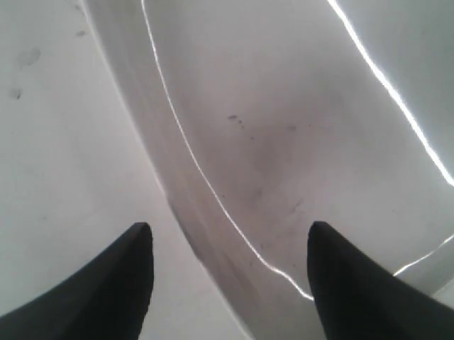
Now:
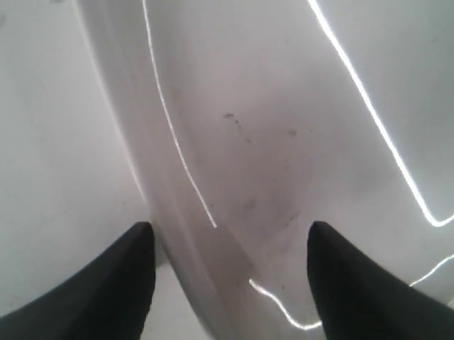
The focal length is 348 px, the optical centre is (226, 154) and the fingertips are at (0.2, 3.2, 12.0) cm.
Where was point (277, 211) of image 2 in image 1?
[283, 198]
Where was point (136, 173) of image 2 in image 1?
[154, 170]
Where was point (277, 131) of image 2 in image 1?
[279, 127]
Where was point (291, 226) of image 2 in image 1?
[298, 211]
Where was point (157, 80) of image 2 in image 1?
[164, 85]
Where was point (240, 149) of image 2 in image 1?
[244, 146]
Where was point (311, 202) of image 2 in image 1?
[314, 188]
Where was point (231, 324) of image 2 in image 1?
[249, 300]
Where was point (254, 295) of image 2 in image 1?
[267, 273]
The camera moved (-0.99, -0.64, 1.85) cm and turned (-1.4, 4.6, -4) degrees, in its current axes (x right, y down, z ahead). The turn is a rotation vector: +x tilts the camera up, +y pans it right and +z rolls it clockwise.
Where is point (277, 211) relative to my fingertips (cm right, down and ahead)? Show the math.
Same point in image 1: (283, 198)
Lens distortion: small
Without the rotation = (283, 198) rotated by (1.4, -4.6, 4) degrees = (252, 192)
Shift in x = 252 - 277 = -25 px
Pixels from centre = 252 - 226 = 26 px
Depth = (focal length * move right - pixels from centre * move ahead) / shift = (348 * (-0.99) - 26 * 1.85) / (-25) = (-344.52 - 48.1) / (-25) = -392.62 / (-25) = 15.7 cm
Right of the camera = (x - centre x) * depth / focal length = (277 - 226) * 15.7 / 348 = 2.3 cm
Down from the camera = (y - centre y) * depth / focal length = (211 - 154) * 15.7 / 348 = 2.6 cm
From the fingertips = (right, down, depth) - fingertips = (2.3, 2.6, 15.7) - (0.2, 3.2, 12.0) = (2.1, -0.6, 3.7) cm
Between the fingers? no
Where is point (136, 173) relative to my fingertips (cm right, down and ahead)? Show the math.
Same point in image 1: (154, 170)
Lens distortion: small
Without the rotation = (154, 170) rotated by (1.4, -4.6, 4) degrees = (124, 156)
Shift in y = 156 - 173 = -17 px
Pixels from centre = 156 - 154 = 2 px
Depth = (focal length * move down - pixels from centre * move ahead) / shift = (348 * (-0.64) - 2 * 1.85) / (-17) = (-222.72 - 3.7) / (-17) = -226.42 / (-17) = 13.3 cm
Right of the camera = (x - centre x) * depth / focal length = (136 - 226) * 13.3 / 348 = -3.4 cm
Down from the camera = (y - centre y) * depth / focal length = (173 - 154) * 13.3 / 348 = 0.7 cm
From the fingertips = (right, down, depth) - fingertips = (-3.4, 0.7, 13.3) - (0.2, 3.2, 12.0) = (-3.6, -2.5, 1.3) cm
Between the fingers? no
